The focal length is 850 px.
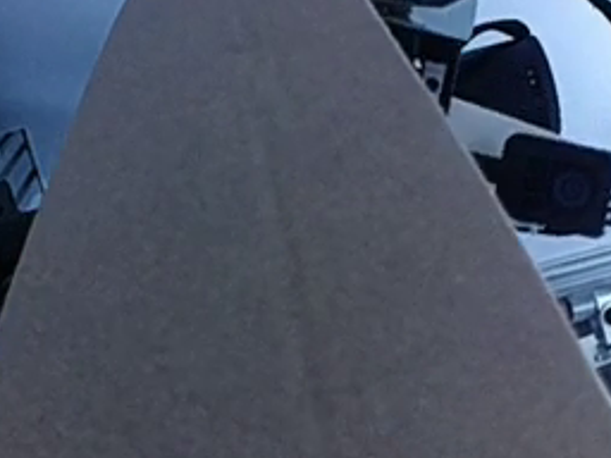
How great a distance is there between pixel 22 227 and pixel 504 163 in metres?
0.414

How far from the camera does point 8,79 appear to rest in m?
0.767

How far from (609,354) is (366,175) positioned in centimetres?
88.6

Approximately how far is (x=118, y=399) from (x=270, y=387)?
0.047 ft

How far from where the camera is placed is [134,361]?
79 mm

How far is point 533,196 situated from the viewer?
13.10 inches

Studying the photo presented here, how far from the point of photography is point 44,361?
82mm

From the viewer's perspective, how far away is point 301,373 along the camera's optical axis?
0.072 meters

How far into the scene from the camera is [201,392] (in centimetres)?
7.3

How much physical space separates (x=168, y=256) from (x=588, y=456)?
5.2 cm

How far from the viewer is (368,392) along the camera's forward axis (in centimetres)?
6.9

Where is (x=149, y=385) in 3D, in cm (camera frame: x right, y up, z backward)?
(-1.4, -1.4, -7.5)

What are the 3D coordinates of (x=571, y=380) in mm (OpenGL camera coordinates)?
(21, -12, -65)

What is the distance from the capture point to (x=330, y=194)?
0.097 meters

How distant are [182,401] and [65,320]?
0.85 inches

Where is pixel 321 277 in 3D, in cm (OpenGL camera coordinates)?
(0.2, -0.5, -8.4)

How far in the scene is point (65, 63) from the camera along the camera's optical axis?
768mm
